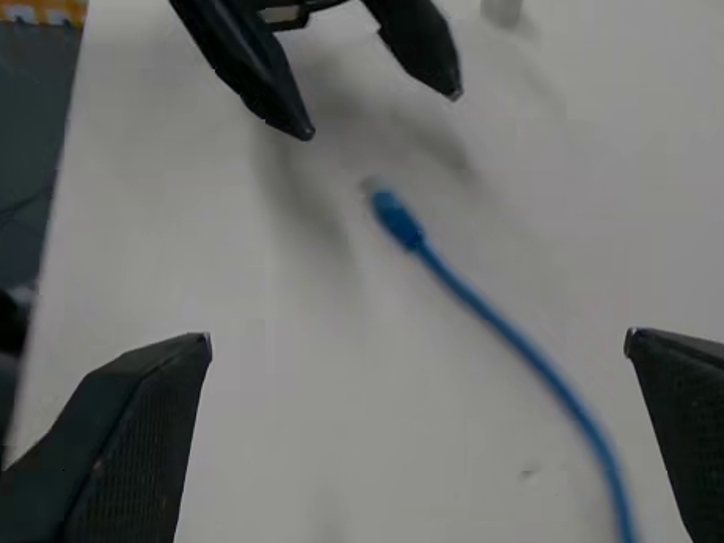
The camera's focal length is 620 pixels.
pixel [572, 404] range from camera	21 cm
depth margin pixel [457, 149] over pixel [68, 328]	7 cm
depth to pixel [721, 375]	8 cm
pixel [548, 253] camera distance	26 cm
